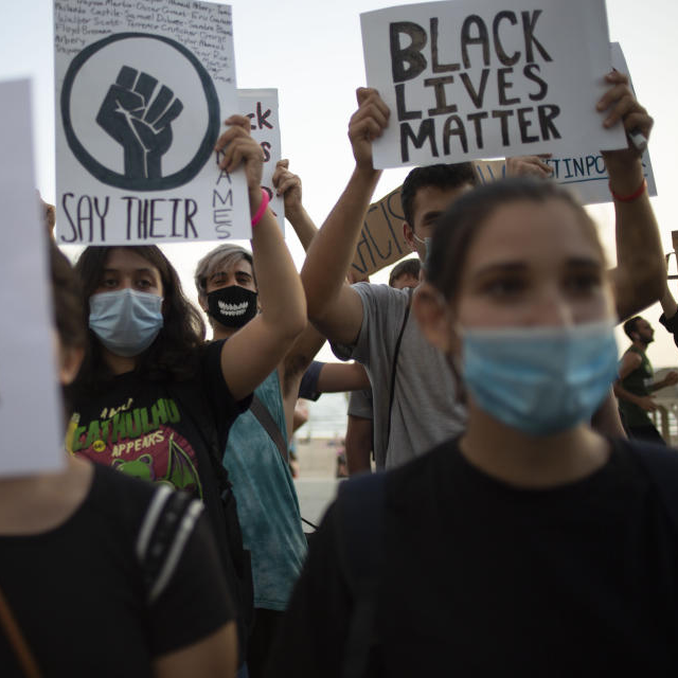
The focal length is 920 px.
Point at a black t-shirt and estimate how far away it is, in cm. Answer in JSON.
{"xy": [170, 441], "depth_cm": 150.7}
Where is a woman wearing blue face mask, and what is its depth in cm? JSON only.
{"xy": [174, 366], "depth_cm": 159.8}
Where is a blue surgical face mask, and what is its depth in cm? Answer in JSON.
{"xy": [540, 374], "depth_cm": 97.6}
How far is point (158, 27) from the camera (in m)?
1.72
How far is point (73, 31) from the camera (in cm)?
168.0
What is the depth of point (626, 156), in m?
1.58
